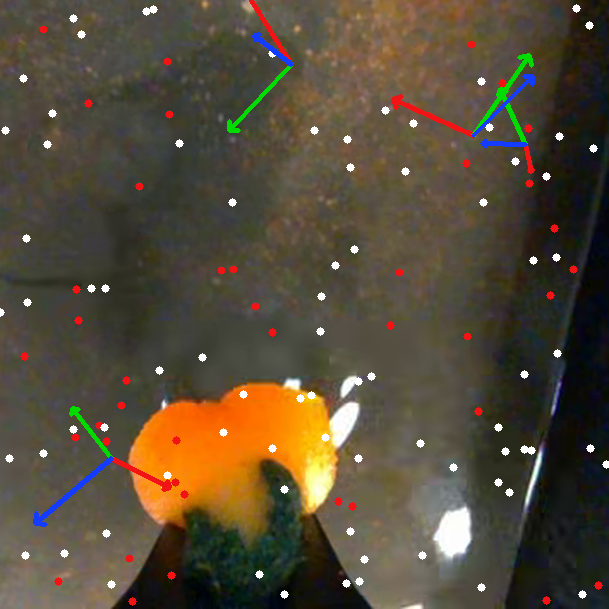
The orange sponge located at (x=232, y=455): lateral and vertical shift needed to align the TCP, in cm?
0.2 centimeters left, then 1.3 centimeters up
